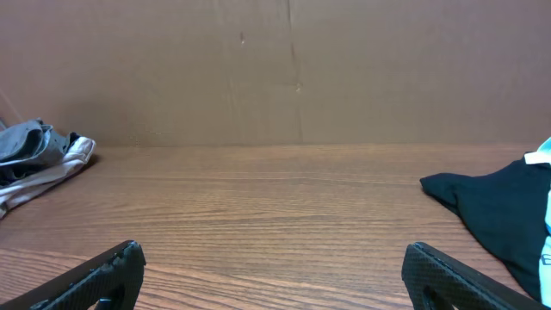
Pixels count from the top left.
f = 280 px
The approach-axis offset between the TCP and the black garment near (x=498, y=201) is 225 millimeters.
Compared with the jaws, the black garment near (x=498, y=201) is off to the right.
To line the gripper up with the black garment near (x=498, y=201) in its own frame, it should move 284 millimeters right and 129 millimeters down.
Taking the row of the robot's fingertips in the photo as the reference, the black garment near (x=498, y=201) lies above it.
